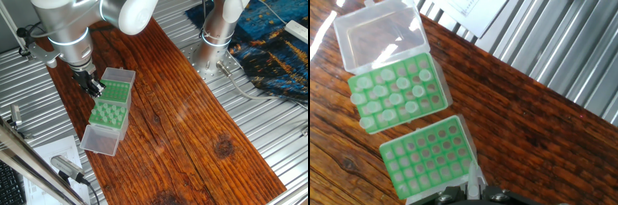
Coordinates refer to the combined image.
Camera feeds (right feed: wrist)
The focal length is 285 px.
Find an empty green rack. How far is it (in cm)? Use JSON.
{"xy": [429, 157], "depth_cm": 41.0}
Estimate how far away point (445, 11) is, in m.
0.534
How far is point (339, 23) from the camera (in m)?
0.441
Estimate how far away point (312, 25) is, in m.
0.540
